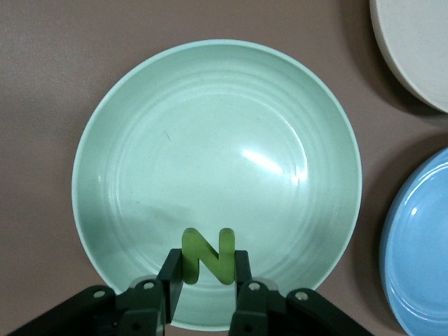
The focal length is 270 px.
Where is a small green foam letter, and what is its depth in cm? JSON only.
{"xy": [197, 248], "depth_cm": 14.7}
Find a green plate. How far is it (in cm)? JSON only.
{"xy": [220, 134], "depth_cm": 19.8}
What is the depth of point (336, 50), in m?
0.22
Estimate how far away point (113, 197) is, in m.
0.18
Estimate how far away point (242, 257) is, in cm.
14.8
